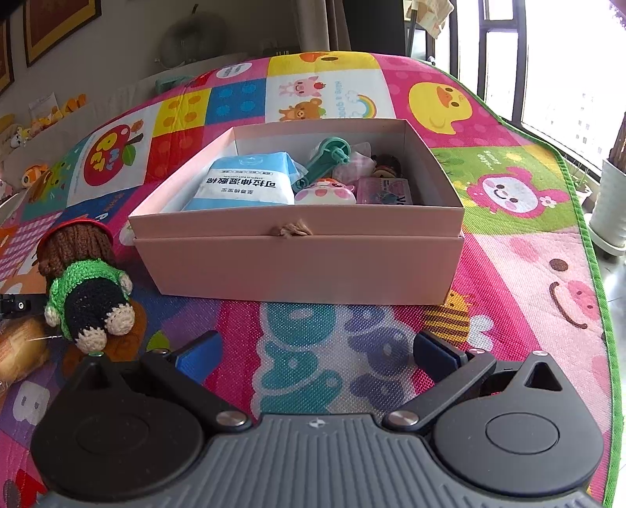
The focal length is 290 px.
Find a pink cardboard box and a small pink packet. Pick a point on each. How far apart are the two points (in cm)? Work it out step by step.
Pink cardboard box: at (297, 266), depth ≈ 15.9 cm
Small pink packet: at (385, 192), depth ≈ 23.2 cm
Gap across the image ≈ 9.1 cm
Depth gap = 23.2 − 15.9 = 7.3 cm
Distance = √(gap across the image² + depth gap²) = √(9.1² + 7.3²) = 11.7 cm
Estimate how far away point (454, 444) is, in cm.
4.5
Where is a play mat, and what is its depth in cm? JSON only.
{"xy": [509, 274], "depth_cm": 18.5}
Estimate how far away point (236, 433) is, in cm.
5.2
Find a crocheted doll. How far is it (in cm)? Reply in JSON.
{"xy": [84, 281], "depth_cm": 15.4}
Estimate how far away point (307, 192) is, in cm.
21.6
